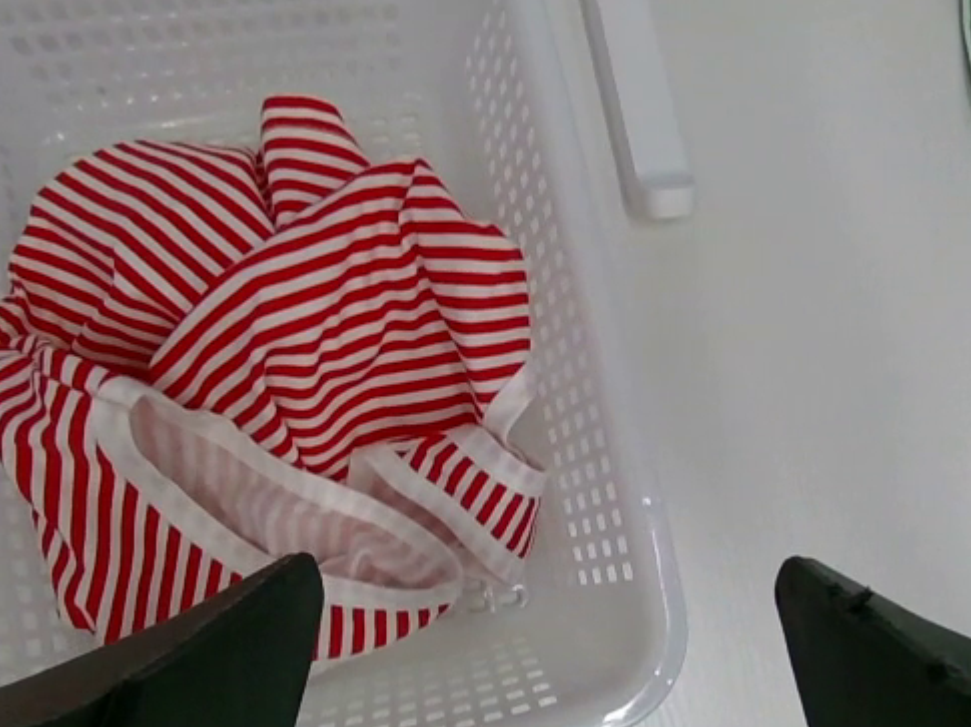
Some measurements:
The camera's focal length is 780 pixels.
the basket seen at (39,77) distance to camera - 33.7cm
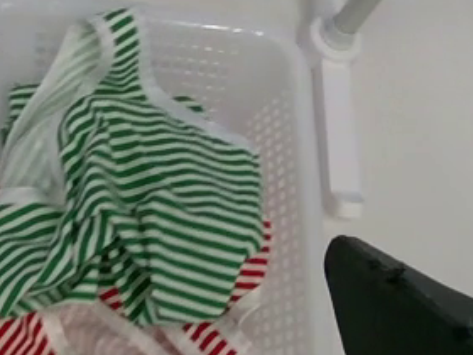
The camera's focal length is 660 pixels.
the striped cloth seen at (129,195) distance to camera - 43.7cm
